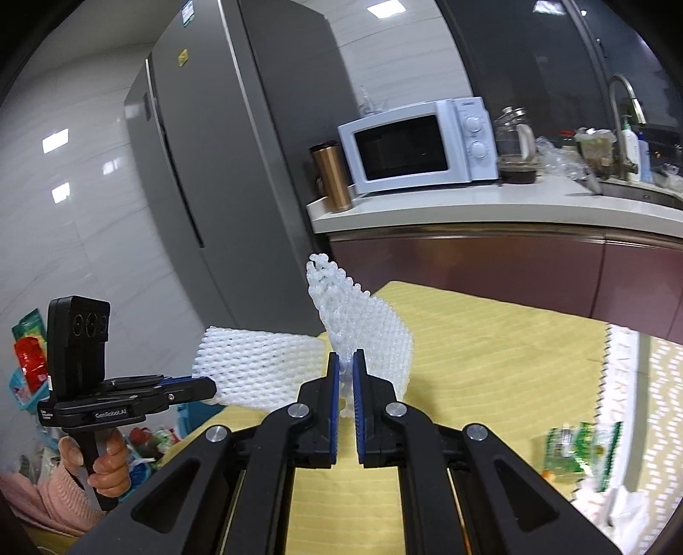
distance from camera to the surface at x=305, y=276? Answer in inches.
about 28.4 in

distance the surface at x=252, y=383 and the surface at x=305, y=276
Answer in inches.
about 21.0 in

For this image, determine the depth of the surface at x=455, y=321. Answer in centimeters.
about 31.9 cm

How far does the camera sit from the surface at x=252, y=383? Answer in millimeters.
about 204 mm

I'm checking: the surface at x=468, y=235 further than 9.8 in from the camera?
yes

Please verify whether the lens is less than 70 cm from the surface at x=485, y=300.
yes

